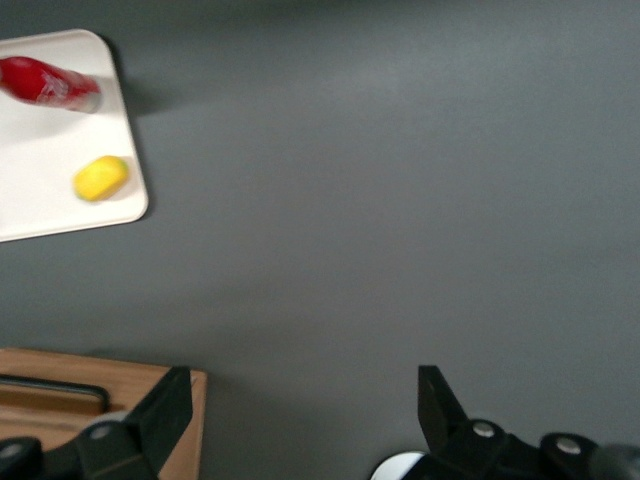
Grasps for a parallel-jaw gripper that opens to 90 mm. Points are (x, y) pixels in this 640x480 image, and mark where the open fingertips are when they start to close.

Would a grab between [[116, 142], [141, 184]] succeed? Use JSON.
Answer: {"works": false, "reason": "slips"}

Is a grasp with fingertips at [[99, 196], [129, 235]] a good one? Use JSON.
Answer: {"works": false, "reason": "finger_hits_object"}

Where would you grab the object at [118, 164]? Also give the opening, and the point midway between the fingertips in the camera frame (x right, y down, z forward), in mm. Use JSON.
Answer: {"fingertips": [[90, 158], [121, 197]], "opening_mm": 66, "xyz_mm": [-308, -88, 539]}

